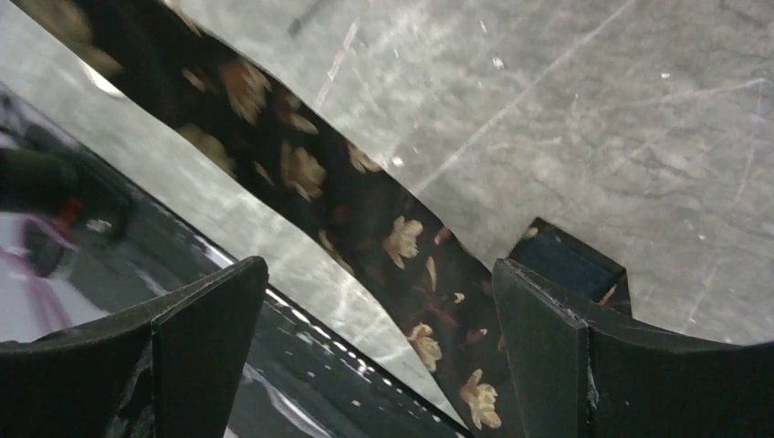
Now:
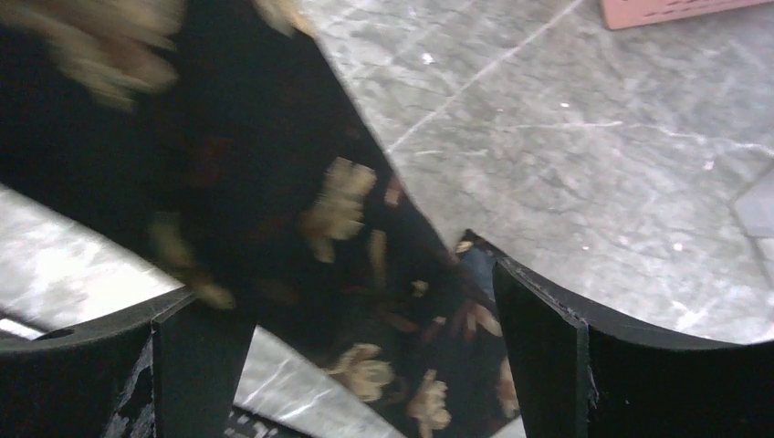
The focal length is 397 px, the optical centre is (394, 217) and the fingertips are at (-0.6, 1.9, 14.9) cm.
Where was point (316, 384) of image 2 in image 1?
[401, 340]
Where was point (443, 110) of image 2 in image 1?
[513, 106]
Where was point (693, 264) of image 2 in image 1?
out of view
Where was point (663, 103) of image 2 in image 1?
out of view
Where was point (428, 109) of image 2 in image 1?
[499, 108]
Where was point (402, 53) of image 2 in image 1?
[474, 64]
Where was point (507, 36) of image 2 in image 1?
[585, 20]
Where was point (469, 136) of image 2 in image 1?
[541, 126]
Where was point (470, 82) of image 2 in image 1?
[542, 75]
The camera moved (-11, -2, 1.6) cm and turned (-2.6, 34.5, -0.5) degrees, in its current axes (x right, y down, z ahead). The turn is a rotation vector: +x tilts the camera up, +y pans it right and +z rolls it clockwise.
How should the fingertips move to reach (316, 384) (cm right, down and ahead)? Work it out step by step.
In image 1: (401, 340)
Lens distortion: small
Without the rotation = (401, 340) rotated by (2.6, -34.5, 0.5) degrees = (132, 341)
Parallax in x = 132 - 316 = -184 px
Pixels from centre = 132 - 394 = -262 px
Depth = (focal length · move right - pixels from centre · move ahead) / parallax = (397 · (-11) - (-262) · 1.6) / (-184) = (-4367 - (-419.2)) / (-184) = -3947.8 / (-184) = 21.5 cm
Right of the camera = (x - centre x) · depth / focal length = (316 - 394) · 21.5 / 397 = -4.2 cm
Down from the camera = (y - centre y) · depth / focal length = (384 - 217) · 21.5 / 397 = 9.0 cm
From the fingertips = (right, down, depth) - fingertips = (-4.2, 9.0, 21.5) - (-0.6, 1.9, 14.9) = (-3.6, 7.1, 6.6) cm
Would closing now pinch that exact spot? no
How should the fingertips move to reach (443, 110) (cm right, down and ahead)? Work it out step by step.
In image 1: (513, 106)
Lens distortion: small
Without the rotation = (513, 106) rotated by (2.6, -34.5, 0.5) degrees = (267, 85)
Parallax in x = 267 - 443 = -176 px
Pixels from centre = 267 - 394 = -127 px
Depth = (focal length · move right - pixels from centre · move ahead) / parallax = (397 · (-11) - (-127) · 1.6) / (-176) = (-4367 - (-203.2)) / (-176) = -4163.8 / (-176) = 23.7 cm
Right of the camera = (x - centre x) · depth / focal length = (443 - 394) · 23.7 / 397 = 2.9 cm
Down from the camera = (y - centre y) · depth / focal length = (110 - 217) · 23.7 / 397 = -6.4 cm
From the fingertips = (right, down, depth) - fingertips = (2.9, -6.4, 23.7) - (-0.6, 1.9, 14.9) = (3.5, -8.3, 8.8) cm
Would closing now pinch that exact spot? no
